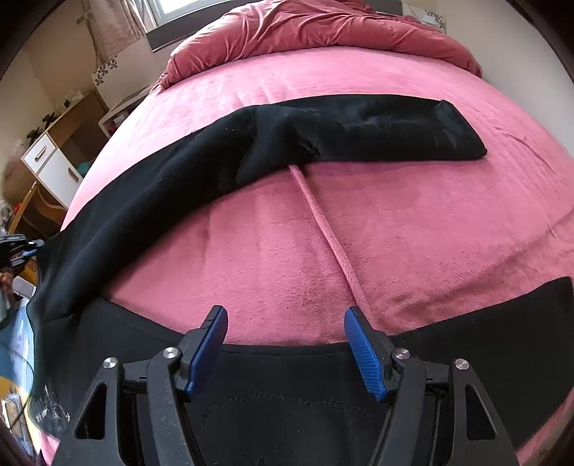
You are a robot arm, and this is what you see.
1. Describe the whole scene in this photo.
A bed with a pink cover fills most of the view, with black fabric draped across the middle and more black fabric in the foreground. Two black gripper fingers with dark blue tips reach in from the bottom edge. Behind the bed are a window at the top and a wooden piece of furniture with white drawer fronts at the left.
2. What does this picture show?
It shows a robot gripper over a bed with pink bedding and black fabric spread across it.
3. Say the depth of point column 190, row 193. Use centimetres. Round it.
Around 20 centimeters.
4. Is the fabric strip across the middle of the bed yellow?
No, it's black.
